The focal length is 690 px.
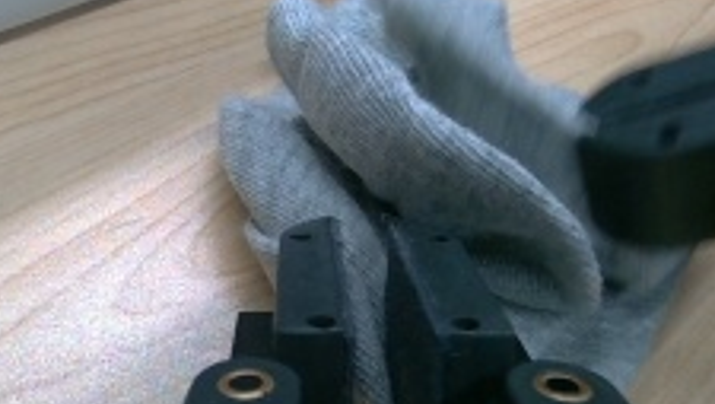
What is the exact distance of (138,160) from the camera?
0.443 feet

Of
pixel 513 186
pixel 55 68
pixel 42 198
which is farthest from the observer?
pixel 55 68

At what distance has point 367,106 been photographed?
9.5 centimetres

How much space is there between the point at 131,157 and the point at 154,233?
0.019 metres

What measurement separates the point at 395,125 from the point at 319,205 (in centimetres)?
1.6

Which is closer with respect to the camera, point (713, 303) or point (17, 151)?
point (17, 151)

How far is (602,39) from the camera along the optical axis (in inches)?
8.15

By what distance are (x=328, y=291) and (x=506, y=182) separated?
33mm

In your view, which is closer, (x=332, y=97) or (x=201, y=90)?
(x=332, y=97)

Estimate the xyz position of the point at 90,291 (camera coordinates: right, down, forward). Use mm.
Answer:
(-46, 15, 115)

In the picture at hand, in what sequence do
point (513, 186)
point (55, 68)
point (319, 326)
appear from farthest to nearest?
point (55, 68) → point (513, 186) → point (319, 326)

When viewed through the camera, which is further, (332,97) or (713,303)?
(713,303)

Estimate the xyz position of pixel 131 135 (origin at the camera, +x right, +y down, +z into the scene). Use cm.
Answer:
(-4.6, -1.4, 13.9)

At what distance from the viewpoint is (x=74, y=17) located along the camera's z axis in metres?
0.155

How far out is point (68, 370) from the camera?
0.105 m

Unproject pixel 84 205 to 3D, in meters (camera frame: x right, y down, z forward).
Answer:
(-0.051, 0.001, 0.125)

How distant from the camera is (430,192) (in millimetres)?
95

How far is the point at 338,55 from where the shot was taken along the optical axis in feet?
0.319

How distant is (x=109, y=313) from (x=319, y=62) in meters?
0.055

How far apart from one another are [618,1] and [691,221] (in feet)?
0.464

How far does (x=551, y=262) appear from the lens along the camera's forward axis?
98mm

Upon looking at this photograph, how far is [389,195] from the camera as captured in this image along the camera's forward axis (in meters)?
0.098
